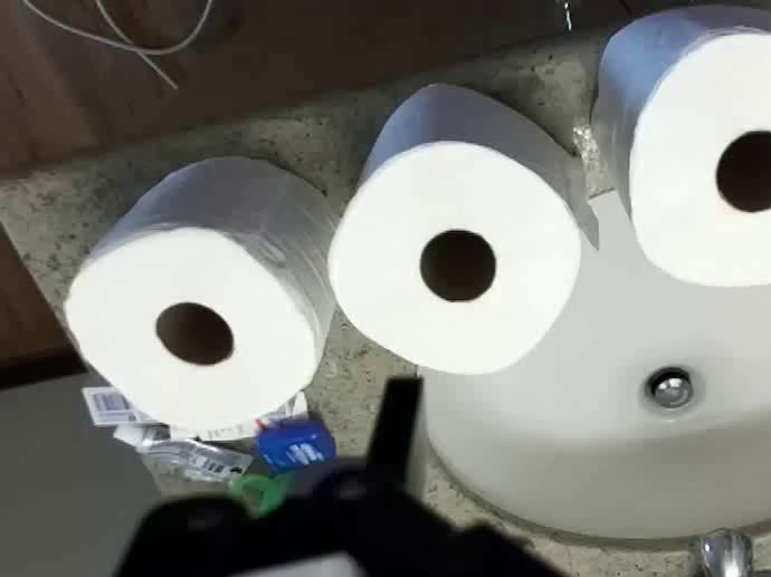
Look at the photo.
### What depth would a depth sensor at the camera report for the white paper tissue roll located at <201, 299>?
0.443 m

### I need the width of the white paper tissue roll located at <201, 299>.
0.168 m

